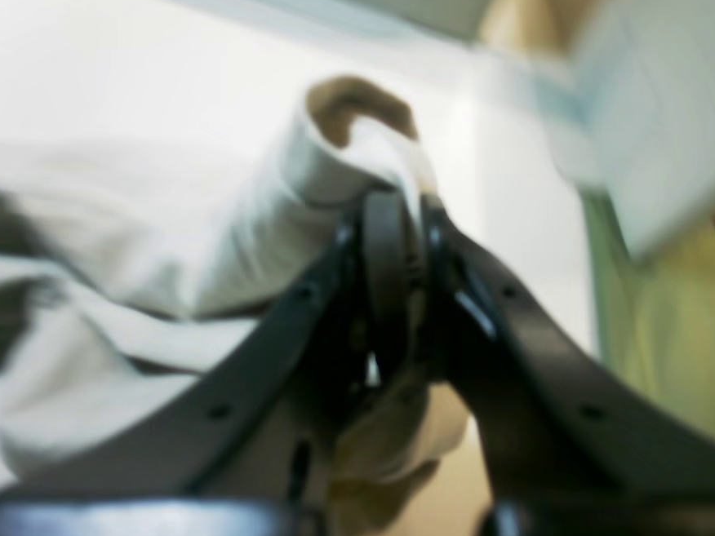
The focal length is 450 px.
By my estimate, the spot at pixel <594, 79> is 54.4 centimeters from the camera.
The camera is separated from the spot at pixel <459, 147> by 47.6 centimeters.
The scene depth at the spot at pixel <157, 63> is 45.6 centimeters.
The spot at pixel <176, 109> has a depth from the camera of 42.5 centimeters.
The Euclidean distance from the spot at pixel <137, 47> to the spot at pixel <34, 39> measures 8.3 centimeters.
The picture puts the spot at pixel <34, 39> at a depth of 44.1 centimeters.
